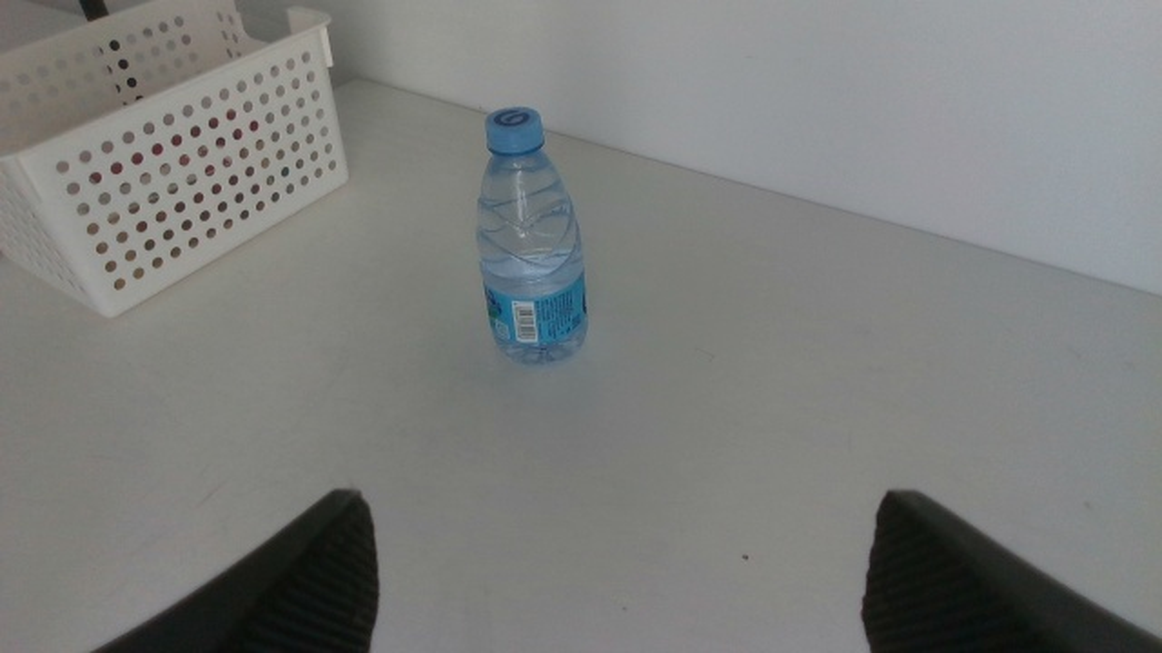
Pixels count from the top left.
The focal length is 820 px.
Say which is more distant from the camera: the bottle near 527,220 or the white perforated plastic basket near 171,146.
The white perforated plastic basket
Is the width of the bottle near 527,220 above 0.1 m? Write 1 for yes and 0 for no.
0
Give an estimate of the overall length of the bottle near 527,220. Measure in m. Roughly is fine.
0.16 m
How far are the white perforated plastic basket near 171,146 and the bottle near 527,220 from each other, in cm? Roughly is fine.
29 cm
